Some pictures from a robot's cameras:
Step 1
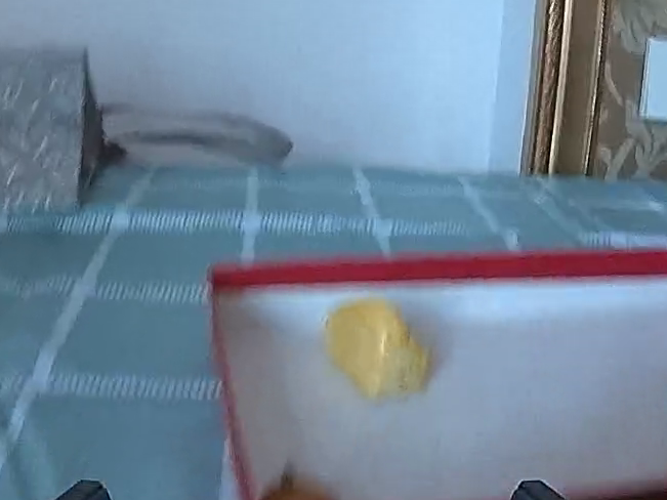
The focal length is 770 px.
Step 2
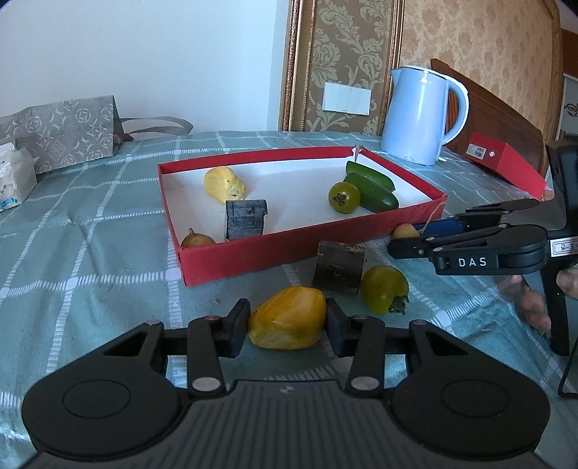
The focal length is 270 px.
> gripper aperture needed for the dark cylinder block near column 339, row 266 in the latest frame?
Roughly 3.2cm
